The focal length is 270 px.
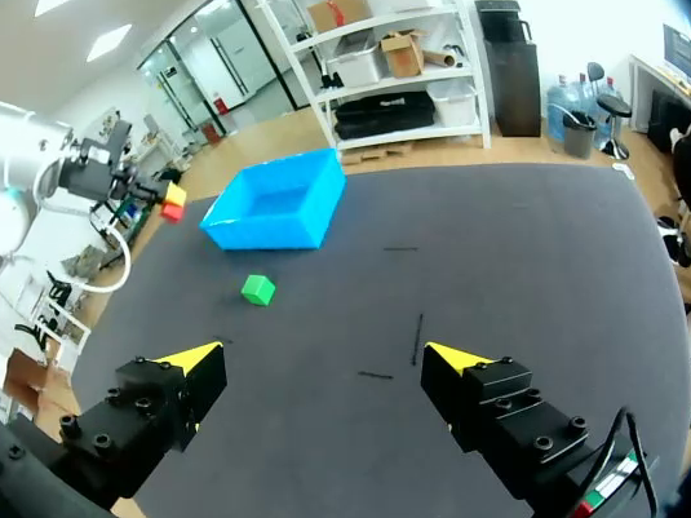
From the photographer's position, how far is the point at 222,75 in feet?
9.95

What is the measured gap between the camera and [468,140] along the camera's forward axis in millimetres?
1650

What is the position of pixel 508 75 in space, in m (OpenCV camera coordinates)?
(1.033, -1.129, 1.190)

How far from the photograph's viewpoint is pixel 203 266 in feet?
1.58

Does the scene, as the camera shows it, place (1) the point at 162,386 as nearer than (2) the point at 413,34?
Yes

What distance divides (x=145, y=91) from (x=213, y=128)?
1.44m

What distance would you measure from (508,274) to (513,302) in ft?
0.12

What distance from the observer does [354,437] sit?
22.1 centimetres

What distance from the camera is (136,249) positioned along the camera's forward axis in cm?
252.6

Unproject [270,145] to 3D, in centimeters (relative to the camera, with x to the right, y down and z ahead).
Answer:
(-80.4, -123.4, 271.1)

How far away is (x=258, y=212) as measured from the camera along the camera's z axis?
0.53m

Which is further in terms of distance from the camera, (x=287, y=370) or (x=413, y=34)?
(x=413, y=34)

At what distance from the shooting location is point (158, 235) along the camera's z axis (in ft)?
2.25

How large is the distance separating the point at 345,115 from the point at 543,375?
197.8 cm

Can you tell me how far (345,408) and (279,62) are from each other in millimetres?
3914

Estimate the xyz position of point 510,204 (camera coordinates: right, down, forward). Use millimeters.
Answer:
(232, -74, 327)

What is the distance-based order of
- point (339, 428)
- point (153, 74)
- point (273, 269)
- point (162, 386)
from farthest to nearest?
point (153, 74)
point (273, 269)
point (339, 428)
point (162, 386)

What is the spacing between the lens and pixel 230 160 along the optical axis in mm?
2889

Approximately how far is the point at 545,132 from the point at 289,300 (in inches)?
82.35

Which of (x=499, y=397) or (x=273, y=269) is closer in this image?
(x=499, y=397)

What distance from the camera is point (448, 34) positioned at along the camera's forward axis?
1.29 metres

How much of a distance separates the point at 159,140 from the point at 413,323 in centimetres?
443.5

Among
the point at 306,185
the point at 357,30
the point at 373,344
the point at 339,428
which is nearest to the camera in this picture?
the point at 339,428
